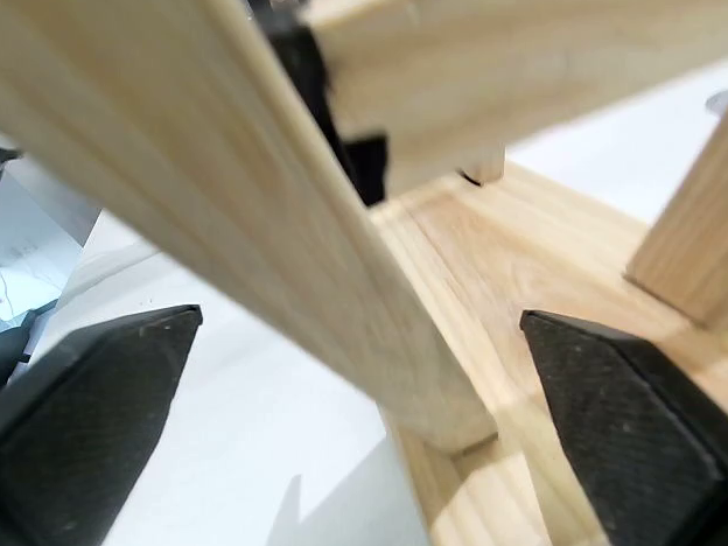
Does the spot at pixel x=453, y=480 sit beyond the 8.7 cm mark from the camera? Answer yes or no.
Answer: Yes
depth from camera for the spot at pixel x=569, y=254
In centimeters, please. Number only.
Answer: 16.7
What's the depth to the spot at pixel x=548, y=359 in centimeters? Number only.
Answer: 8.4
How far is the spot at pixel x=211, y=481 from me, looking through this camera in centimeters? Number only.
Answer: 14.9
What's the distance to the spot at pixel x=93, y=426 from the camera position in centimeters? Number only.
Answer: 6.0
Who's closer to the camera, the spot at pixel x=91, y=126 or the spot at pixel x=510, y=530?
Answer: spot at pixel x=91, y=126
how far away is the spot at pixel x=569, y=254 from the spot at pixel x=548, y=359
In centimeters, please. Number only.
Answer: 10.2
